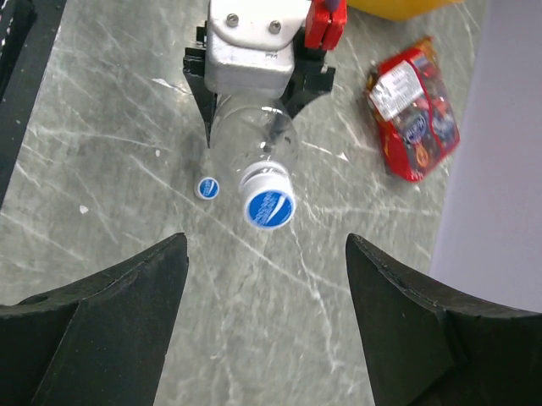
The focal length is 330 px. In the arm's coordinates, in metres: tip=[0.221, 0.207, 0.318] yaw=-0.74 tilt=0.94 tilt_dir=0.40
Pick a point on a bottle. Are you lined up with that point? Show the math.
Bottle: pixel (255, 147)
Where the gripper would land if lowered straight down: (152, 204)
Offset right in the picture: about 0.019 m
Offset up in the picture: about 0.049 m
Picture right, in the arm's axes = (cos(yaw), sin(yaw)) = (cos(-0.74), sin(-0.74)) = (0.738, -0.674)
Picture up, in the arm's axes = (-sin(yaw), cos(yaw)) = (0.674, 0.738)
Move = offset right * picture right + offset up * picture up = 0.019 * (0.738, -0.674) + 0.049 * (0.674, 0.738) = (0.047, 0.023) m
Goal = tip + move = (0.221, 0.207) + (0.047, 0.023) = (0.268, 0.230) m
Distance to move = sqrt(0.047^2 + 0.023^2) = 0.052 m
Lined up (within 0.02 m)? 0.052 >= 0.02, so no
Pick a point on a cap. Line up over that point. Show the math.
Cap: pixel (207, 188)
Where the gripper would land if lowered straight down: (152, 204)
Offset right in the picture: about 0.066 m
Offset up in the picture: about 0.021 m
Picture right, in the arm's axes = (cos(yaw), sin(yaw)) = (cos(-0.74), sin(-0.74)) = (0.738, -0.674)
Picture up, in the arm's axes = (-sin(yaw), cos(yaw)) = (0.674, 0.738)
Move = offset right * picture right + offset up * picture up = 0.066 * (0.738, -0.674) + 0.021 * (0.674, 0.738) = (0.063, -0.029) m
Goal = tip + move = (0.221, 0.207) + (0.063, -0.029) = (0.284, 0.178) m
Distance to move = sqrt(0.063^2 + (-0.029)^2) = 0.069 m
Lined up before the move (within 0.02 m)? 0.069 >= 0.02, so no
